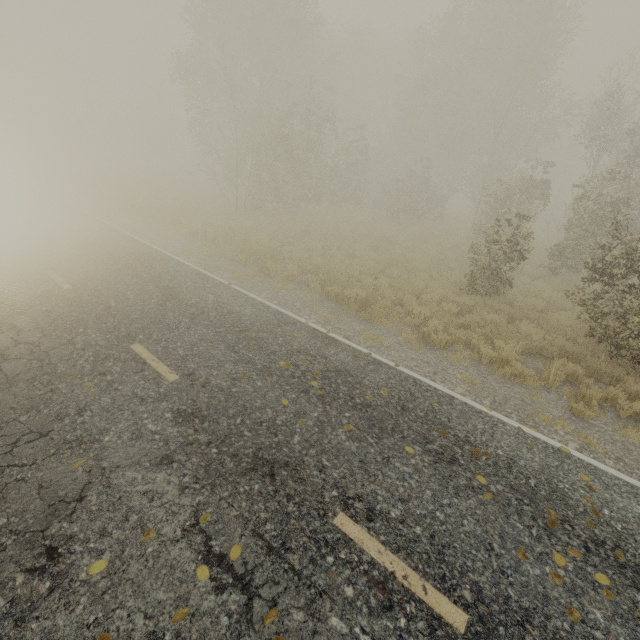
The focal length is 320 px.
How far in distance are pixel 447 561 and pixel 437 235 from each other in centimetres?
1901

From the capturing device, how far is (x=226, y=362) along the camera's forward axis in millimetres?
6172

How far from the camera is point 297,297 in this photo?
10.0 m

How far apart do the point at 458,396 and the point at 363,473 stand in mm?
2931

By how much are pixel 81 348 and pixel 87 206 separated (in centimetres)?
1562

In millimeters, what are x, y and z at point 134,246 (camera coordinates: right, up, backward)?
(-6911, 2738, -11922)

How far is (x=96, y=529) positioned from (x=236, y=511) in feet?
4.70

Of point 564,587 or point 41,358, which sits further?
point 41,358

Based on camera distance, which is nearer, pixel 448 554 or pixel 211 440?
pixel 448 554

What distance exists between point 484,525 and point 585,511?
5.22 ft

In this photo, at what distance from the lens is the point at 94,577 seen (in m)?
3.03

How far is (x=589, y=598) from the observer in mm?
3330

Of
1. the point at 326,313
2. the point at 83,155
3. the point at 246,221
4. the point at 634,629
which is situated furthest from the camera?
the point at 83,155

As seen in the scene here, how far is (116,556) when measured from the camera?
3.19 meters

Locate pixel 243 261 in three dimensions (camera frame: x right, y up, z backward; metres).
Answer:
(-2.89, 2.21, -12.10)

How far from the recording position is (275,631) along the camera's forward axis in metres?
2.82

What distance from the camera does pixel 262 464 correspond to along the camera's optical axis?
168 inches

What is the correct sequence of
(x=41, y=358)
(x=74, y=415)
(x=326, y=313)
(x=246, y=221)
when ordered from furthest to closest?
1. (x=246, y=221)
2. (x=326, y=313)
3. (x=41, y=358)
4. (x=74, y=415)

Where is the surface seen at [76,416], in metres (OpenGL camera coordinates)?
(-3.53, -1.40, -4.63)

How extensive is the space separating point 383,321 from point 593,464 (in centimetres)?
517

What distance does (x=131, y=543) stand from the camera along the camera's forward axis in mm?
3301

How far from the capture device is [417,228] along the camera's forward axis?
2167 centimetres

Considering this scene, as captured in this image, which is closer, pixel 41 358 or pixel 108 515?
pixel 108 515
